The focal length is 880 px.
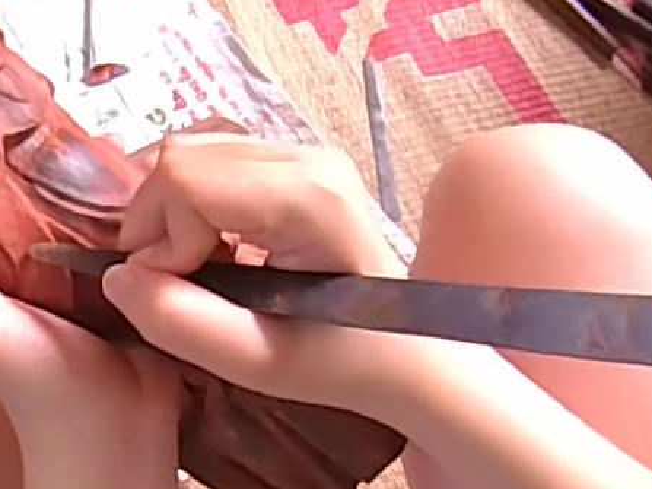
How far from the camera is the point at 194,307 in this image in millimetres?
242

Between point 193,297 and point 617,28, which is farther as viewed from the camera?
point 617,28

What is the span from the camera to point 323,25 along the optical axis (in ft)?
2.710

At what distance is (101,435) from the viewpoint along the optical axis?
0.277 m

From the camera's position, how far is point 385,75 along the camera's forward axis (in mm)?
809

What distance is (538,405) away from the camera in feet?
0.983

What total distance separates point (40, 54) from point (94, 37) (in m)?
0.053

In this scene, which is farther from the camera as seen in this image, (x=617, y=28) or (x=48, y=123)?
(x=617, y=28)

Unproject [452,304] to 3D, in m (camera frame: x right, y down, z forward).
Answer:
(0.034, 0.016, 0.239)

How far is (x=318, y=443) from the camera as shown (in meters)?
0.316

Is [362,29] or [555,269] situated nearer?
[555,269]

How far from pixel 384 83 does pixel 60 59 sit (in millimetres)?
296

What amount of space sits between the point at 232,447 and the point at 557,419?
0.364 ft

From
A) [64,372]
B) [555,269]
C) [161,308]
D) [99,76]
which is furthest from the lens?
[99,76]

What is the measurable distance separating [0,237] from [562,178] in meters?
0.212

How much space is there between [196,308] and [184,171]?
0.038m

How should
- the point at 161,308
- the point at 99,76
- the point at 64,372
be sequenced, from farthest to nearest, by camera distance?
1. the point at 99,76
2. the point at 64,372
3. the point at 161,308

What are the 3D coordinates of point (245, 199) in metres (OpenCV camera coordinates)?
(-0.022, -0.012, 0.236)

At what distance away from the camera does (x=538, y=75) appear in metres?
0.828

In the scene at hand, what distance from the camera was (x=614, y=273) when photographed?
34.0cm

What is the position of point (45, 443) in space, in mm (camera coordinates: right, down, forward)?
(-88, 62, 273)

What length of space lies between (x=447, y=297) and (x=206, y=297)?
0.216 feet

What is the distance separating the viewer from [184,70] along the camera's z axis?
2.567 ft
